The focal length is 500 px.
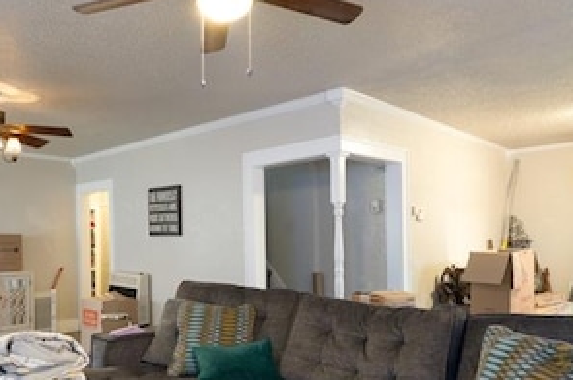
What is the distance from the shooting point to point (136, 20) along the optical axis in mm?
2711

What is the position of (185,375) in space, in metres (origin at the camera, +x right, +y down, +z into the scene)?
(-0.62, 1.14, 2.93)

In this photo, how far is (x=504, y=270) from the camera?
4.21 metres

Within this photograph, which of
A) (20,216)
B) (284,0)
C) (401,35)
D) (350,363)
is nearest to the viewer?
(284,0)

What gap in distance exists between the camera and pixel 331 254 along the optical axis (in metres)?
5.52

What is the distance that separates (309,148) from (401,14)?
1.62 m

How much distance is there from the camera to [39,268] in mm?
6390

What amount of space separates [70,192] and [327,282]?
3796mm

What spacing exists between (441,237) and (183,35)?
3464 mm

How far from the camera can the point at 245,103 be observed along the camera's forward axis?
4444mm

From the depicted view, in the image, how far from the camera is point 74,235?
6779mm

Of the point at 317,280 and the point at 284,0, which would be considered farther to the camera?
the point at 317,280

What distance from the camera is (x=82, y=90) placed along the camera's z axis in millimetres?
3839

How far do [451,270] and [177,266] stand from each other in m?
2.77

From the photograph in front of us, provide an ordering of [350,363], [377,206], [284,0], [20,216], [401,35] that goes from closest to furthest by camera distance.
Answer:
[284,0], [350,363], [401,35], [377,206], [20,216]

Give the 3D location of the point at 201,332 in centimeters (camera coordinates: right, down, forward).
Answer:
(-54, 90, 304)

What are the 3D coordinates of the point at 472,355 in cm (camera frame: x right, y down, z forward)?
(81, 74, 227)

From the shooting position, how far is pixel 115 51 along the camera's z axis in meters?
3.12

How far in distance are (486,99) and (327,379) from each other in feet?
9.70

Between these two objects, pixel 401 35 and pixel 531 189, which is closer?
pixel 401 35

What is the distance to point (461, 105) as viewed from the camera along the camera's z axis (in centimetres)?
470

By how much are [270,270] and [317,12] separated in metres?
4.23
